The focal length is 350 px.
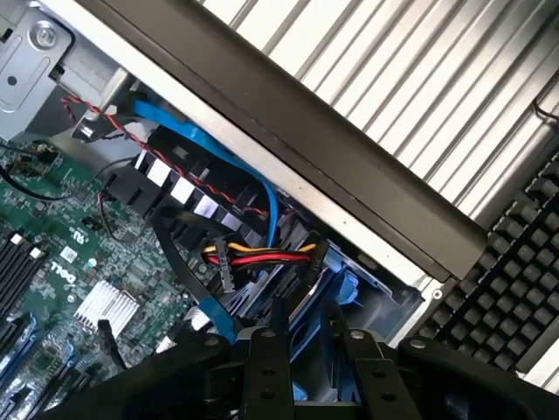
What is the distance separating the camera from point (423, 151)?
34.9cm

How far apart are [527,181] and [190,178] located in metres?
0.32

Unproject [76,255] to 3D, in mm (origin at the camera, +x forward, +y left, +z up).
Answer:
(325, 193, -40)

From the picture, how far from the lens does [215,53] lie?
16.4cm

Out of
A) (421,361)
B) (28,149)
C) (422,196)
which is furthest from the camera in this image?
(28,149)

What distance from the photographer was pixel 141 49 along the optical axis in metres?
0.16

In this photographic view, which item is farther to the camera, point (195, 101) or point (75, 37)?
point (75, 37)

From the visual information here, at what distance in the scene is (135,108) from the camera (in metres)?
0.19

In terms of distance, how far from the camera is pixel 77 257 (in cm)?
32.6

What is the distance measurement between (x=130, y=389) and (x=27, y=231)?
12.56 inches

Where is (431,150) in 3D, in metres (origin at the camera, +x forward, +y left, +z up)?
(0.349, -0.156, 0.065)

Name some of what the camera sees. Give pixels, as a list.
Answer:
- blue cable [272,208]

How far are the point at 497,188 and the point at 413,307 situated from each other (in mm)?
241

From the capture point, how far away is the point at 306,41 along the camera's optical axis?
0.34m

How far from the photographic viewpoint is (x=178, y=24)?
0.16 m

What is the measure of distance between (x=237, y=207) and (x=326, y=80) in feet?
0.60

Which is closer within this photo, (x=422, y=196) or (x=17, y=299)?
(x=422, y=196)

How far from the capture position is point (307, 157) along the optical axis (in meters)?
0.17
